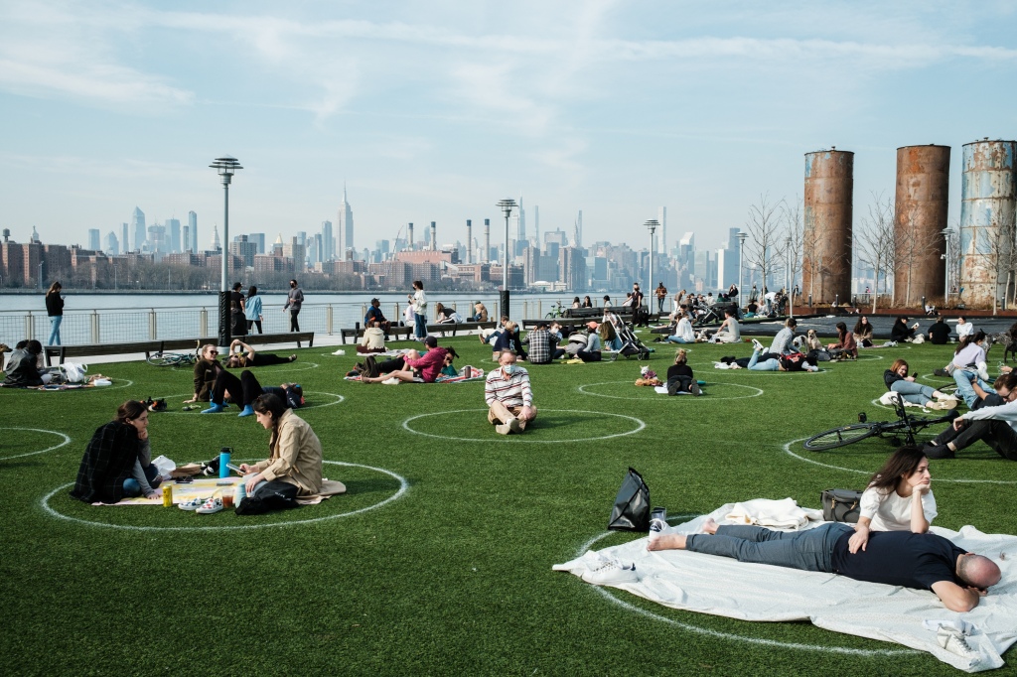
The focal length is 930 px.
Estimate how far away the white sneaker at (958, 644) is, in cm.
575.4
